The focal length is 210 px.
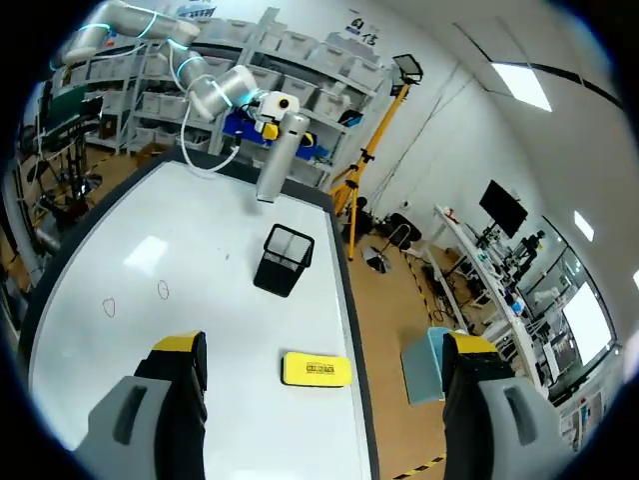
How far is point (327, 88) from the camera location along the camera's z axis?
1405 millimetres

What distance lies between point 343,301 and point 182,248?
1.158ft

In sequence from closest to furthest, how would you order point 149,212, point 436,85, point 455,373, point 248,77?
1. point 455,373
2. point 149,212
3. point 248,77
4. point 436,85

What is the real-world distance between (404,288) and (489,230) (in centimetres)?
137.1

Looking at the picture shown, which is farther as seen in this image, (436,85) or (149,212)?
(436,85)

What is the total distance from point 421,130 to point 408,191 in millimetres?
870

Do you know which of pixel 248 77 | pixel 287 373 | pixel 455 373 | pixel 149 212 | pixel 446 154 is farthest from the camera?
pixel 446 154

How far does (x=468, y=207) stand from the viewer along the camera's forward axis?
9.546 ft

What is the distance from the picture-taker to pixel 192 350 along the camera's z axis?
0.222 feet

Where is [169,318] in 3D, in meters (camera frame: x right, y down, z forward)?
(-0.236, 0.112, 0.241)

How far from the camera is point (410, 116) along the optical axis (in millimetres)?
2018

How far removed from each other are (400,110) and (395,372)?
259.8cm

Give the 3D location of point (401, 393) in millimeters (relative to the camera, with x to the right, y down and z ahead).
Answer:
(528, 1015, 1106)

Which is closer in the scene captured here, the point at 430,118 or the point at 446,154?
the point at 430,118

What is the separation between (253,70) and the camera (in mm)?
1184

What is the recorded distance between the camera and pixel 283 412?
0.224 meters

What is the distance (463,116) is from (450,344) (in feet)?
10.370

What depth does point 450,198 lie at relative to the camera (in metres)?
2.779

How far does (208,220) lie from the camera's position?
16.73 inches

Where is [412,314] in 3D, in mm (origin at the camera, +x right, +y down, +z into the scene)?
(829, 654, 1782)

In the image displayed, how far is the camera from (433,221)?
3.023 metres

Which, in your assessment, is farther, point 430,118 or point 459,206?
point 459,206

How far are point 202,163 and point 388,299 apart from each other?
68.45 inches
